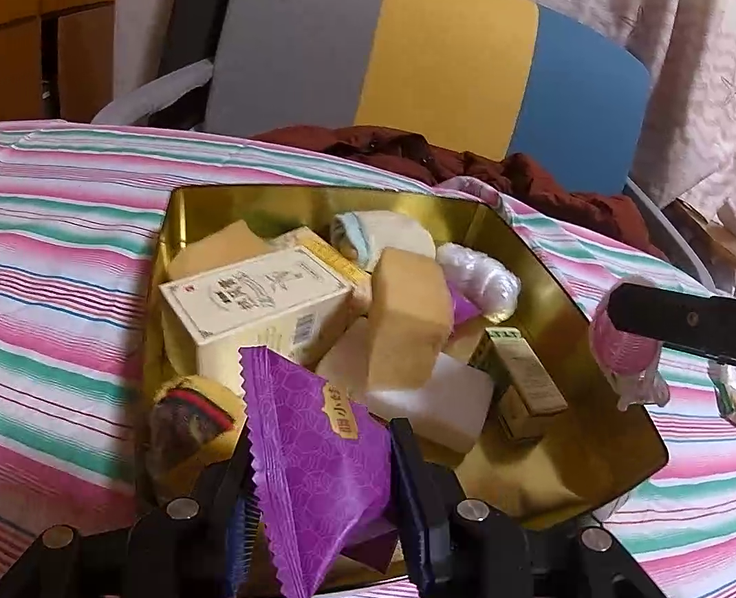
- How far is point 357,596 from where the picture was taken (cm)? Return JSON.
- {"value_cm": 15.8}
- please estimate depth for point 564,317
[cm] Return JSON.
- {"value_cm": 29.7}
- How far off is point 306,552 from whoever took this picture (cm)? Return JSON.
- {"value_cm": 7.0}
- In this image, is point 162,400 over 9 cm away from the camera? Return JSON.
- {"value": true}
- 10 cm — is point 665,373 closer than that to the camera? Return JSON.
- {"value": false}
